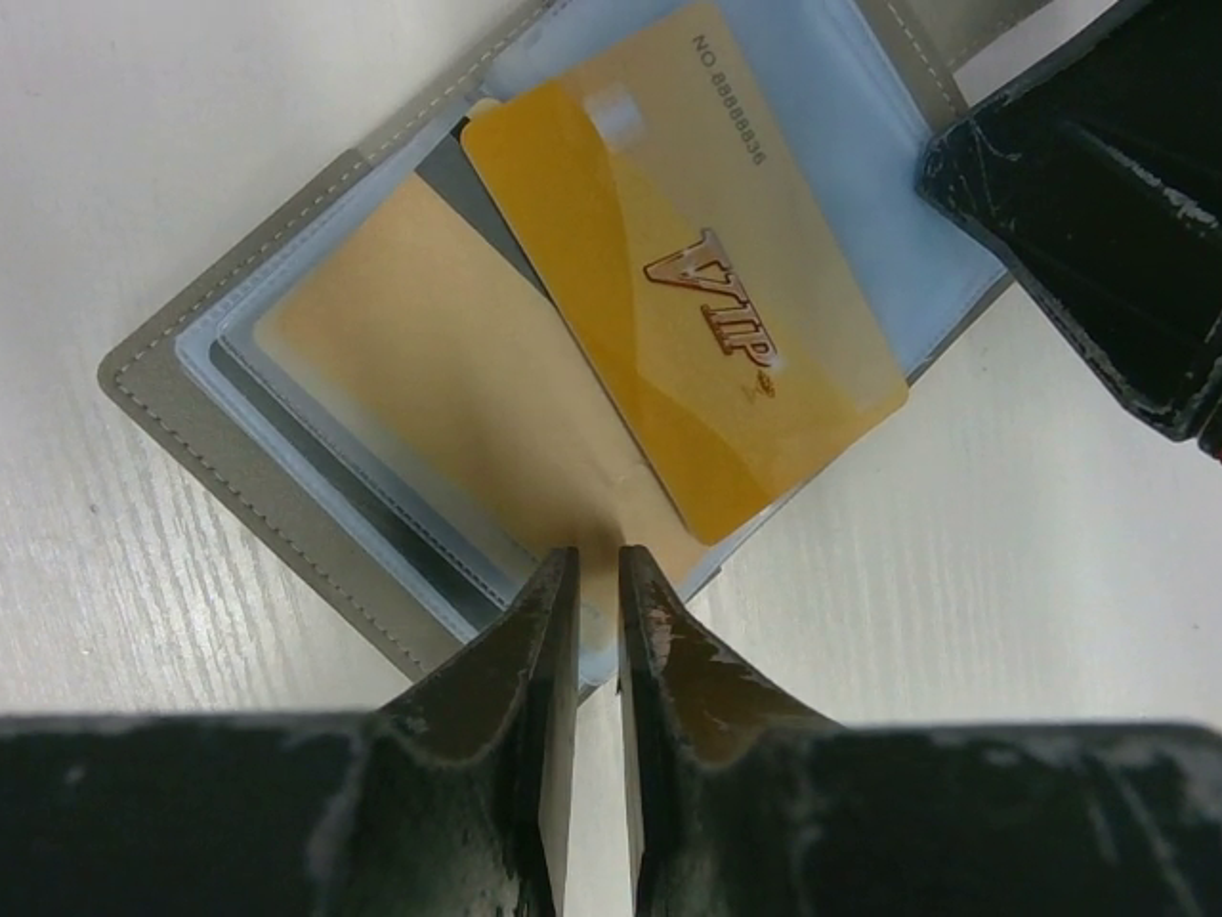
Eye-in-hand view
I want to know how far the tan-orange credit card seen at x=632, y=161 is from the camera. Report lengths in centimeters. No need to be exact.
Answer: 15 centimeters
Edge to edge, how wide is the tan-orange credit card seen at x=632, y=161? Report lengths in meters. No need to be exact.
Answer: 0.05 meters
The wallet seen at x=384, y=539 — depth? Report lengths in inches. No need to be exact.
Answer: 6 inches
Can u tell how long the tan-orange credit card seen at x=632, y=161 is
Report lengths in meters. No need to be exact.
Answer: 0.09 meters
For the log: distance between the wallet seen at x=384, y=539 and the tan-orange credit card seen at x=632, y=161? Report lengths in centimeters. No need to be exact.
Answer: 8 centimeters
